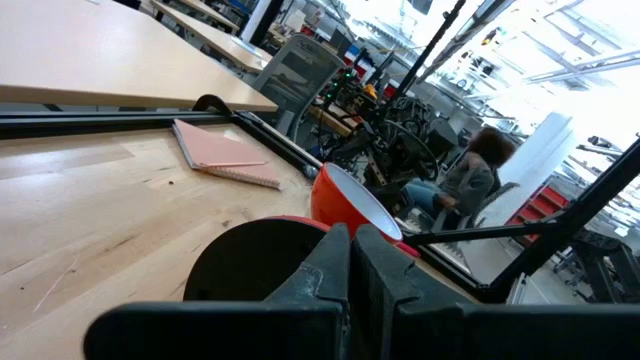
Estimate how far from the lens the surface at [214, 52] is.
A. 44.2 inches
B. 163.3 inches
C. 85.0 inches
C.
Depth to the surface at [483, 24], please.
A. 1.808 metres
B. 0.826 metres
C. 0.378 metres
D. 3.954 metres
D.
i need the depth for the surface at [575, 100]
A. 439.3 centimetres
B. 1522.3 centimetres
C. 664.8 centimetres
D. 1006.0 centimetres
A.
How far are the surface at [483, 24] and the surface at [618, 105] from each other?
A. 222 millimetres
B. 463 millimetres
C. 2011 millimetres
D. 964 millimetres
C.
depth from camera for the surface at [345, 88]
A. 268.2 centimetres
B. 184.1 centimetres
A.
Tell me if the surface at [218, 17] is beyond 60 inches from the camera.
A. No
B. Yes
B.
